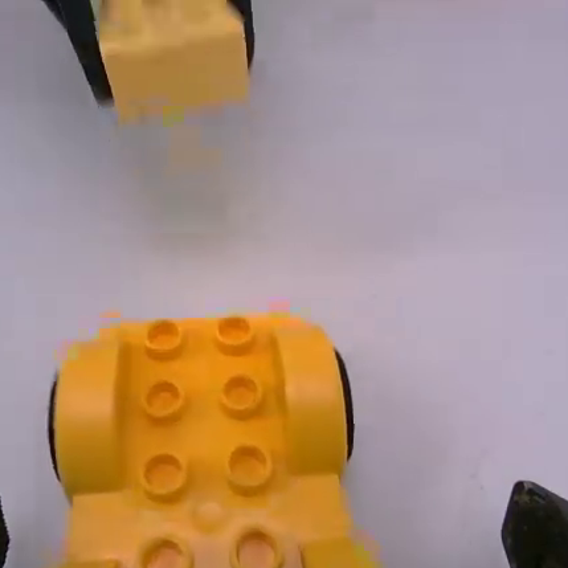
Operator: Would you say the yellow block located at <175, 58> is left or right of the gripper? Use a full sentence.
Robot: From the hand's current position, the yellow block located at <175, 58> is to the left.
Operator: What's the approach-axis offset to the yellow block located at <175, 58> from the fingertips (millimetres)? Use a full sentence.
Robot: Looking down the gripper's axis, the fingertips are behind the yellow block located at <175, 58> by 61 millimetres.
